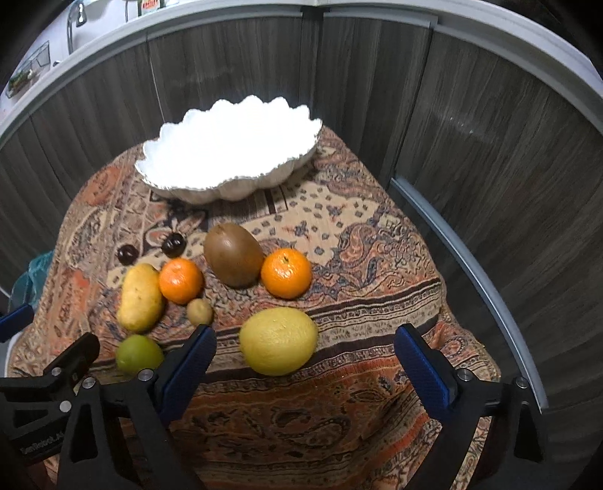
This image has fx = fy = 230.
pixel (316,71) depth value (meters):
0.511
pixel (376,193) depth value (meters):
0.314
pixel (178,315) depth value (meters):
0.205
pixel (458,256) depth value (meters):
0.351
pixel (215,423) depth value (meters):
0.153
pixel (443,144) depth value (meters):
0.296
